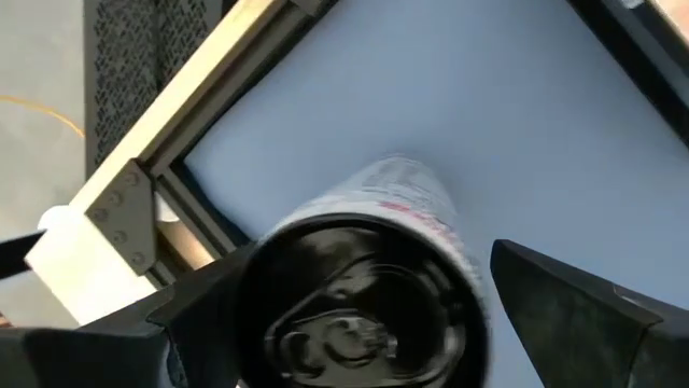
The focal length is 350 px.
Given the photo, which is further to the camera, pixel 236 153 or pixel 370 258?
pixel 236 153

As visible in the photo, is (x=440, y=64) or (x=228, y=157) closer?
(x=440, y=64)

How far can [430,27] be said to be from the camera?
197 mm

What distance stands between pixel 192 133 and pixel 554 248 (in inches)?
8.94

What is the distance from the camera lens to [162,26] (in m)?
0.52

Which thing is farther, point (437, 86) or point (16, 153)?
point (16, 153)

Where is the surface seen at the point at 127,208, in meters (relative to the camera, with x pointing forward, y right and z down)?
(0.229, -0.146, 0.007)

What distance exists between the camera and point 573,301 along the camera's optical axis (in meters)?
0.07

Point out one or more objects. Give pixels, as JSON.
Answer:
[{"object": "white canned beverage", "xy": [415, 199]}]

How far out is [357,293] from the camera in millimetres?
74

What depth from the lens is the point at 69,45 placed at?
114.9 centimetres

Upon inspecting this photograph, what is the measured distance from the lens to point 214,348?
0.07m

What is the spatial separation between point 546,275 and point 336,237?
0.05m

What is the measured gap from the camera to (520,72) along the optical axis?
0.19 meters

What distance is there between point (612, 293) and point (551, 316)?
0.01 metres

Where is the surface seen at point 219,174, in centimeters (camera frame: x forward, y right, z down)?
(22.7, -8.4, -1.5)

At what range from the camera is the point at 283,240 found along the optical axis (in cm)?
7.7

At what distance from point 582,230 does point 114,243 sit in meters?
0.29
